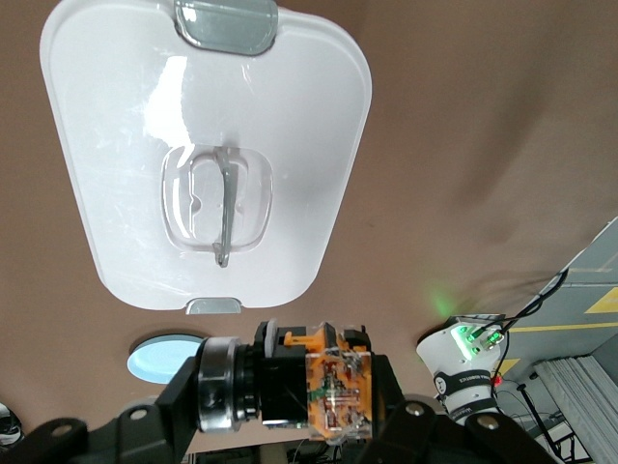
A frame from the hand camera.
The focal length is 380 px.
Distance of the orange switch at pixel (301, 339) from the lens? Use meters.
0.147 m
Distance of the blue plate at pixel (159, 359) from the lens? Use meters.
0.774 m
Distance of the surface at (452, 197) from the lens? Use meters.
0.606 m
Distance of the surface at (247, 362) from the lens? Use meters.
0.140 m
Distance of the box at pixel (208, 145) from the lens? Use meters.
0.301 m
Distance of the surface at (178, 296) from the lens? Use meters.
0.421 m
